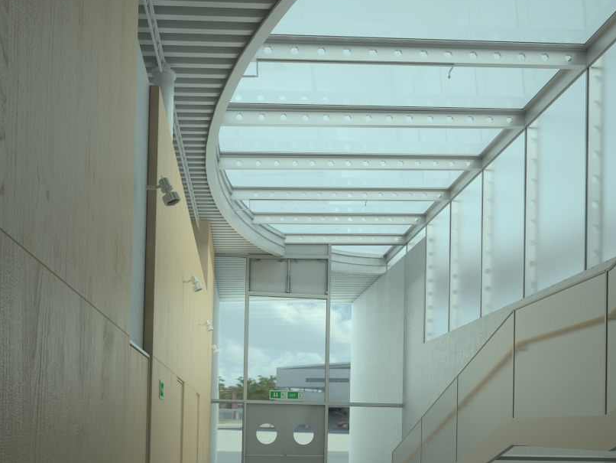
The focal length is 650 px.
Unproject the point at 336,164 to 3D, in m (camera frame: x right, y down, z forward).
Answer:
(0.48, -1.06, 11.57)

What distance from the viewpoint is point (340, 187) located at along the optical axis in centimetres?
1321

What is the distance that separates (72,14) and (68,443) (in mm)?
1627

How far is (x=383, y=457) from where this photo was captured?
49.7 feet

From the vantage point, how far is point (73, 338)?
2.59 m

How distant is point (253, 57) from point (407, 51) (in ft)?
6.47

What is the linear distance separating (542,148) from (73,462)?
333 inches

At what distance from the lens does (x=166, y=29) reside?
6.97 m

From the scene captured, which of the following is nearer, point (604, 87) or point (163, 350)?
point (163, 350)

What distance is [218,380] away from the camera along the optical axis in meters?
15.3

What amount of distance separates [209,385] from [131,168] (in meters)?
10.9

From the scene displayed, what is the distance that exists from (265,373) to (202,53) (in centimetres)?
950

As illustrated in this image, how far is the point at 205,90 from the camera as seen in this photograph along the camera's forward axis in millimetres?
8238

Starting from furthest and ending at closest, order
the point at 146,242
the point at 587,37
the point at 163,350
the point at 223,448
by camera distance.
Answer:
1. the point at 223,448
2. the point at 587,37
3. the point at 163,350
4. the point at 146,242

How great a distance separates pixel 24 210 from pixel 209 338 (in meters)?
12.2

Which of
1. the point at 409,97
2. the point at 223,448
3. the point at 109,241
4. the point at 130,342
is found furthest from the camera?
the point at 223,448

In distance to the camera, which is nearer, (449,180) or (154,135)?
(154,135)

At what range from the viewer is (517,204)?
33.4 ft

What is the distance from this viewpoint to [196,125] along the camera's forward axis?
29.7 ft

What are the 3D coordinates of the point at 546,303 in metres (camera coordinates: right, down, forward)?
(1.97, 0.57, 5.35)

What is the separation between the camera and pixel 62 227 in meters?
2.50

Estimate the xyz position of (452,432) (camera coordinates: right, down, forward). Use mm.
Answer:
(1690, 2282, 7274)

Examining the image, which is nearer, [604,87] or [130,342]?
[130,342]
